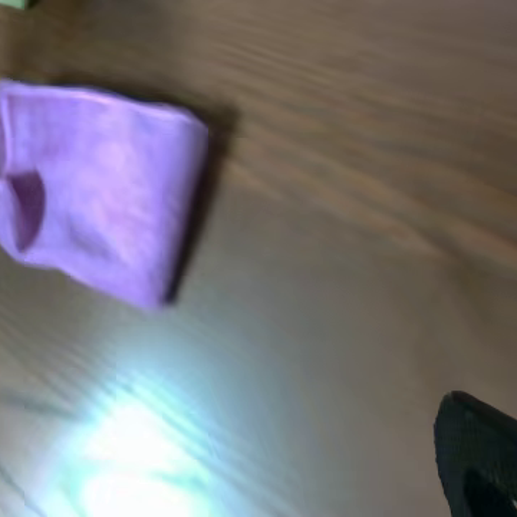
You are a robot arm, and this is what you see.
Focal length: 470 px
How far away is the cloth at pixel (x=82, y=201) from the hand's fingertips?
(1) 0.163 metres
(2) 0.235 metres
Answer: (2)
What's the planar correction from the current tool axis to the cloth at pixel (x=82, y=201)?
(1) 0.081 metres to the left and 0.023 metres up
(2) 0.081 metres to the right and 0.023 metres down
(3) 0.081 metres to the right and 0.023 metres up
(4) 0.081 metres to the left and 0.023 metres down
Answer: (4)
